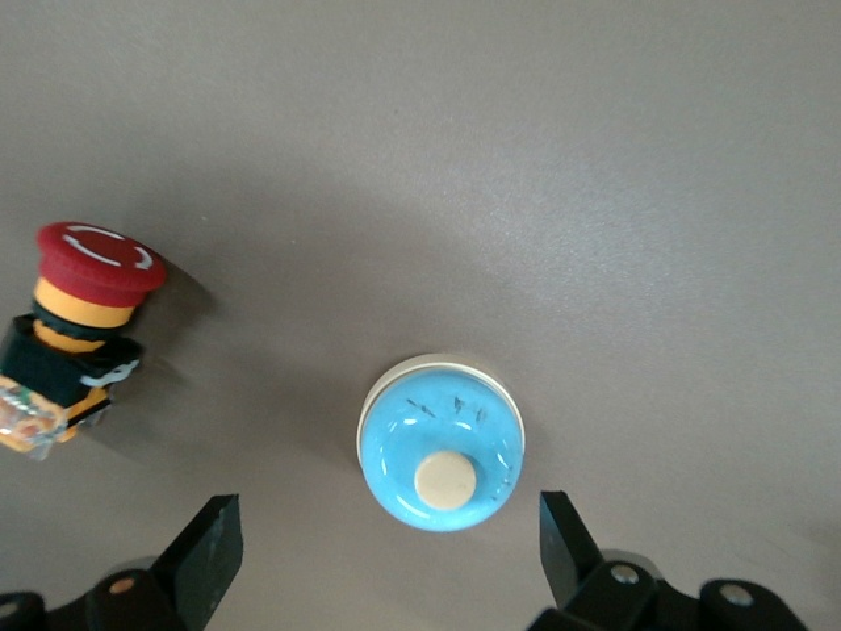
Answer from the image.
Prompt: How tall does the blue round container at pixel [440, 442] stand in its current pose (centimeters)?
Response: 3.9 centimetres.

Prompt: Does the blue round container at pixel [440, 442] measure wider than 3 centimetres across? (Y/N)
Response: Y.

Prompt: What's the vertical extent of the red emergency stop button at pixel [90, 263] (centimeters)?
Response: 3.6 centimetres.

